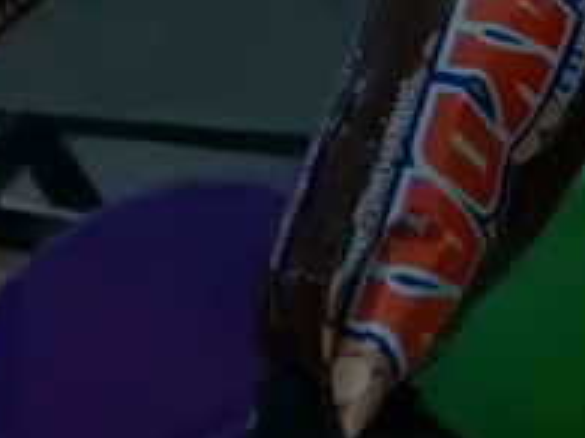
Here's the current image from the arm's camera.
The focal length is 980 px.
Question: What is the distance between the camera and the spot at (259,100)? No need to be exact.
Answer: Approximately 91 inches.

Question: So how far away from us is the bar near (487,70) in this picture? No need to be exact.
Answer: About 4 inches.

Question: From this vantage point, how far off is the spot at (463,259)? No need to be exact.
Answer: The spot at (463,259) sits about 4 inches away.

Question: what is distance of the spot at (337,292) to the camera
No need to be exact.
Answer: Roughly 4 inches.

